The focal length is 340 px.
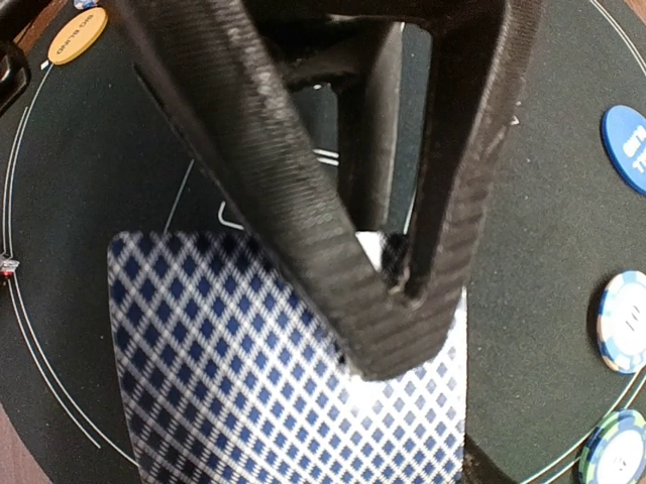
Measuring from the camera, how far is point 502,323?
0.108 metres

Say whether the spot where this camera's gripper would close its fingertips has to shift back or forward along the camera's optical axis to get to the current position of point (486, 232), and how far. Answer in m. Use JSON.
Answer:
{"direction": "forward", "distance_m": 0.021}

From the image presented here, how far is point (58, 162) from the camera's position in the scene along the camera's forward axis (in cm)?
13.0

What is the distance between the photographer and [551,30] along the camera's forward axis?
0.134 metres

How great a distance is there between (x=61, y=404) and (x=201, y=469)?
0.125m

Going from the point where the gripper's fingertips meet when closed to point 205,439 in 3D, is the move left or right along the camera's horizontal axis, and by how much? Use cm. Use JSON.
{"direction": "left", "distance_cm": 2.0}

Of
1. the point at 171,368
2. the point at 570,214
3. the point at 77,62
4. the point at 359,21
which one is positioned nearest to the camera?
the point at 171,368

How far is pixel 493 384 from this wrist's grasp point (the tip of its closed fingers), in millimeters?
57

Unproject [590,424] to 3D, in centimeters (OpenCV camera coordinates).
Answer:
(10.4, 6.9, 9.7)

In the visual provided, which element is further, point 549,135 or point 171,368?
point 549,135

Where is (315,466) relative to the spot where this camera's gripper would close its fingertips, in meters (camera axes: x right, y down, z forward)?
(-0.004, -0.016, -0.043)

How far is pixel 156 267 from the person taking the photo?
44mm

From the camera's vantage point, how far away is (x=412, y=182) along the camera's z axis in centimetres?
11.9

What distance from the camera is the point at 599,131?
12.1 cm

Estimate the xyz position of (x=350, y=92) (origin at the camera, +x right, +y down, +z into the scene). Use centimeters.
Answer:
(0.5, -4.0, 7.9)

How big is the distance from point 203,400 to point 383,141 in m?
0.068

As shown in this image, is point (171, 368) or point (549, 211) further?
point (549, 211)

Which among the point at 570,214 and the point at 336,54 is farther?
the point at 570,214

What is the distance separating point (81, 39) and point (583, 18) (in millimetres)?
316

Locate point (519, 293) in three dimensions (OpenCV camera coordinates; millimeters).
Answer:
(67, 15, 109)

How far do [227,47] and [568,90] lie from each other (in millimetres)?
172

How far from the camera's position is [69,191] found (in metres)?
0.126

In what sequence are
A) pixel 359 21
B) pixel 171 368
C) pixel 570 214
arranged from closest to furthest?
pixel 171 368
pixel 359 21
pixel 570 214

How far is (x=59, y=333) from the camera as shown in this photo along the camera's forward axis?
114mm

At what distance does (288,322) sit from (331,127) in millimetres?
95

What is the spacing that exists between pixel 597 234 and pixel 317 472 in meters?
0.136

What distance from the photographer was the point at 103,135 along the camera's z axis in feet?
0.430
